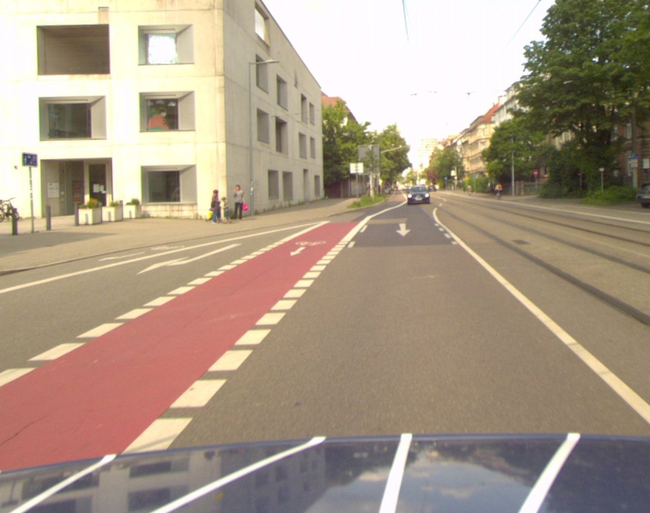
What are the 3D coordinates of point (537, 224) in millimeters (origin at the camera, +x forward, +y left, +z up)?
(17251, -7907, 1125)

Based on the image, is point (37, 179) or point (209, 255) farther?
point (37, 179)

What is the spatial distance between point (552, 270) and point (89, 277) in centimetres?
917

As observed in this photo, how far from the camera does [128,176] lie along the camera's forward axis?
25842 mm

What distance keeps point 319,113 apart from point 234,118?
26.5 meters

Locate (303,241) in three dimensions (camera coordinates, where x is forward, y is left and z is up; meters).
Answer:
(15.45, 0.52, 0.50)

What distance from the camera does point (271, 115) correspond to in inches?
1285

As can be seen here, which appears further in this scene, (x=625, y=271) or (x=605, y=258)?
(x=605, y=258)

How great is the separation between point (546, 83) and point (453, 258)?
2447cm

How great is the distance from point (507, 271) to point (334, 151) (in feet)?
165

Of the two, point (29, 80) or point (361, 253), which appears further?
point (29, 80)

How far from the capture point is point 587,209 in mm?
25553

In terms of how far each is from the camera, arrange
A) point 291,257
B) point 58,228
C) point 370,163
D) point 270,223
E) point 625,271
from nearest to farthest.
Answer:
point 625,271
point 291,257
point 58,228
point 270,223
point 370,163

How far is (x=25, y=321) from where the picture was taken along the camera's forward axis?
771 cm

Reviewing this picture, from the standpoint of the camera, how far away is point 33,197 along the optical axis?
87.8 feet

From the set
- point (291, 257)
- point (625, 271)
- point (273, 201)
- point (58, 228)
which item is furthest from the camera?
point (273, 201)

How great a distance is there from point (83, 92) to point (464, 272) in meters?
23.4

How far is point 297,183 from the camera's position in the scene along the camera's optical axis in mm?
40558

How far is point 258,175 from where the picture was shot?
98.3ft

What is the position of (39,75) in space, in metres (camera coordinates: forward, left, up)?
(26.00, 13.70, 9.02)

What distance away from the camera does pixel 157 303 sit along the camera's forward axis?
8.15 meters

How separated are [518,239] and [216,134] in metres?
16.6

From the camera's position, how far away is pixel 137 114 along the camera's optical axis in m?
25.3
